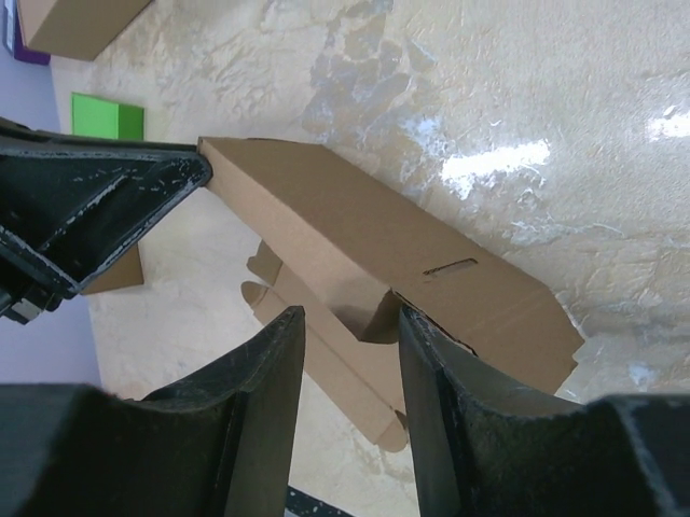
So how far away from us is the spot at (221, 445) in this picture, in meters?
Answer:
about 0.058 m
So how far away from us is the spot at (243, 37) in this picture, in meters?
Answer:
about 0.299 m
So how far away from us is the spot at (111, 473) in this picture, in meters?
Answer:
about 0.038 m
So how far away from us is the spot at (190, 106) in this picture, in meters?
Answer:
about 0.355 m
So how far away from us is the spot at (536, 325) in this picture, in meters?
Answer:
about 0.160 m
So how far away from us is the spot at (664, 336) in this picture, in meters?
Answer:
about 0.159 m
